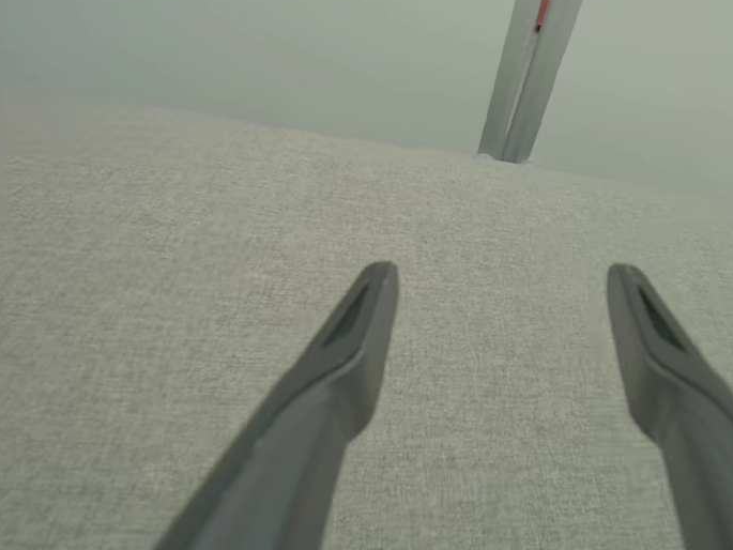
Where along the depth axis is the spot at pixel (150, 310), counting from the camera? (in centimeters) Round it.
23
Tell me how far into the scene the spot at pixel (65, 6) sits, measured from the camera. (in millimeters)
611
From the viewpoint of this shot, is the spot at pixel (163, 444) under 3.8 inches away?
no
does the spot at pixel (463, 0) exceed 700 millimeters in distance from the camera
no
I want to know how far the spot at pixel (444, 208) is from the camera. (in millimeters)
319
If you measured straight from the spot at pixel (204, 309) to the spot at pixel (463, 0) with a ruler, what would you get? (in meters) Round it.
0.51
